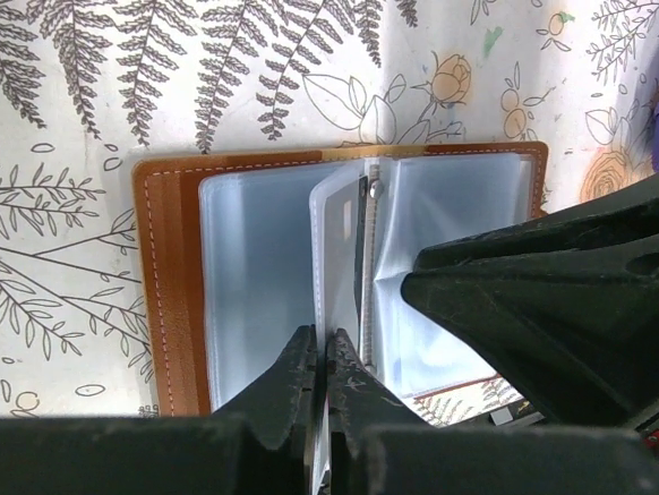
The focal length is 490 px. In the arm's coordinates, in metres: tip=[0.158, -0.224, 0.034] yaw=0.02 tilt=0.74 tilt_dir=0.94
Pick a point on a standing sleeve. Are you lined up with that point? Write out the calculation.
Standing sleeve: at (340, 244)
Where the gripper would land if it went straight down: (291, 315)
Gap right in the image ≈ 0.007 m
Gap up in the image ≈ 0.029 m
Image right, in the arm's axes = (cos(yaw), sin(yaw)) = (cos(0.02), sin(0.02)) = (1.000, 0.020)
Image up, in the arm's axes = (-sin(yaw), cos(yaw)) = (-0.020, 1.000)
Move = gap right × image right + gap up × image up = 0.007 × (1.000, 0.020) + 0.029 × (-0.020, 1.000) = (0.006, 0.029) m
Target = tip + move = (0.158, -0.224) + (0.006, 0.029) = (0.164, -0.195) m
Distance to move = √(0.006² + 0.029²) = 0.030 m
Lined up (within 0.02 m)? 0.030 ≥ 0.02, so no
